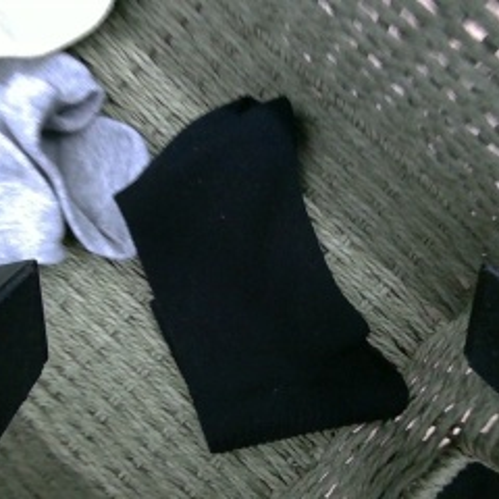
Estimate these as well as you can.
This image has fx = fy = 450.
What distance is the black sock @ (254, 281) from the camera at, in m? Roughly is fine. Approx. 0.19 meters.
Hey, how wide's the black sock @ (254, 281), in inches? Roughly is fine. Approx. 3 inches.
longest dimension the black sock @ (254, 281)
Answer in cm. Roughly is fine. Approx. 14 centimeters.
